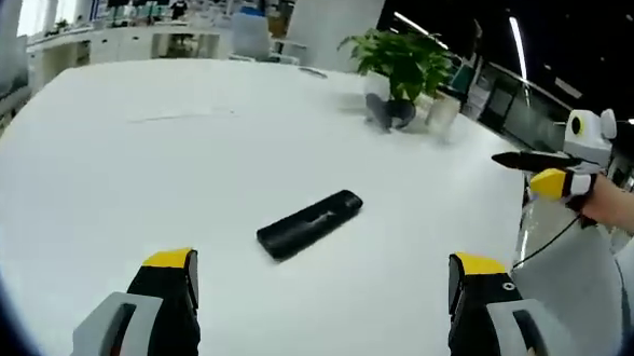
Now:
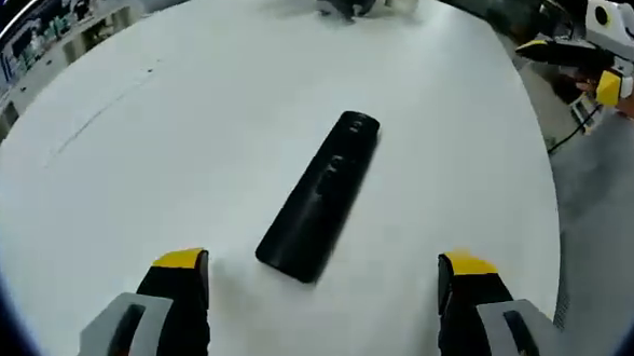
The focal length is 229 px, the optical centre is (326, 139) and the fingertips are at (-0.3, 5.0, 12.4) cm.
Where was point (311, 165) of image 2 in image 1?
[307, 208]
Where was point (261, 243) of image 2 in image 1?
[264, 228]
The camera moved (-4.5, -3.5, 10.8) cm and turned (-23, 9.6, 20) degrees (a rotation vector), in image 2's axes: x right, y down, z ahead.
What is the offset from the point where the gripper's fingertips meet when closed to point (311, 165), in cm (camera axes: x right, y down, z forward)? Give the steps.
Same point in image 1: (307, 208)
Lens distortion: too large to triangulate
Estimated depth ≈ 18.0 cm
Right of the camera = (x − centre x) × depth ÷ focal length = (311 − 326) × 18.0 ÷ 229 = -1.2 cm
Down from the camera = (y − centre y) × depth ÷ focal length = (165 − 139) × 18.0 ÷ 229 = 2.0 cm
From the fingertips = (right, down, depth) − fingertips = (-1.2, 2.0, 18.0) − (-0.3, 5.0, 12.4) = (-0.9, -3.0, 5.6) cm
Would closing now pinch that exact spot? no
